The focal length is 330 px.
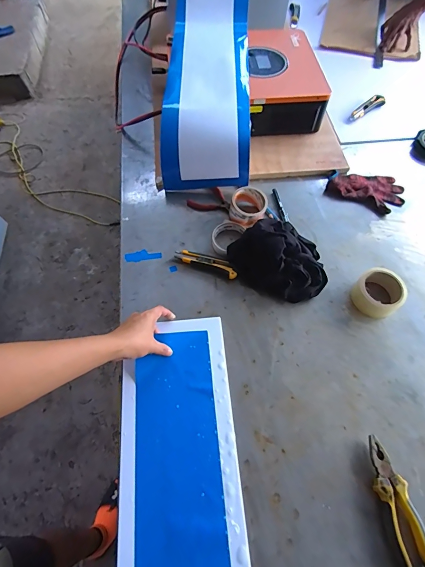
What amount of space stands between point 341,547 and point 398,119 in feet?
3.618

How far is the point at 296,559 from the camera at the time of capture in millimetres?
513

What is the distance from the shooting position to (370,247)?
795mm

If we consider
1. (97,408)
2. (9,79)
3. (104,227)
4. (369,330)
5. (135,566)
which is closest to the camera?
(135,566)

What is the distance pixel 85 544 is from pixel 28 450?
17.66 inches

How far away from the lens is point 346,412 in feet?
2.029

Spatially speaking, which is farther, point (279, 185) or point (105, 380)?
point (105, 380)

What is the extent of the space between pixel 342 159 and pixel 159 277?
60.8 centimetres

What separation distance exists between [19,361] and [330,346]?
21.66 inches

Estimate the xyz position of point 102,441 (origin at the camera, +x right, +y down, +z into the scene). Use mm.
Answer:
(-417, 604, 1268)

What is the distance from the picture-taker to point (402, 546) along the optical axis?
50.6 centimetres

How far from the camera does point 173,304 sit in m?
0.720

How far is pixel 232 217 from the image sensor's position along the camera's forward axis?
82.0 cm

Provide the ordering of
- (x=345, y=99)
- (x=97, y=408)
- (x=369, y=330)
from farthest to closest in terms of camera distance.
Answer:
(x=97, y=408), (x=345, y=99), (x=369, y=330)

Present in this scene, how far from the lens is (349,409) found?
62.2cm

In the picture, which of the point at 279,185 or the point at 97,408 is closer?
the point at 279,185

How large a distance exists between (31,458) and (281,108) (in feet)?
4.759

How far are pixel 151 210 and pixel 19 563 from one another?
809 millimetres

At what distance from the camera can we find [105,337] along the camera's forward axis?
0.538m

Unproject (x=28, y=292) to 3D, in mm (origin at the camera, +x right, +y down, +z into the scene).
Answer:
(-870, 43, 1574)

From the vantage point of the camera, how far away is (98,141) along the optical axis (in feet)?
6.692

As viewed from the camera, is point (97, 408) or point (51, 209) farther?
point (51, 209)

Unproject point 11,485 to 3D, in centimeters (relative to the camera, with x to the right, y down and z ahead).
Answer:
(-71.7, 72.0, 118.7)
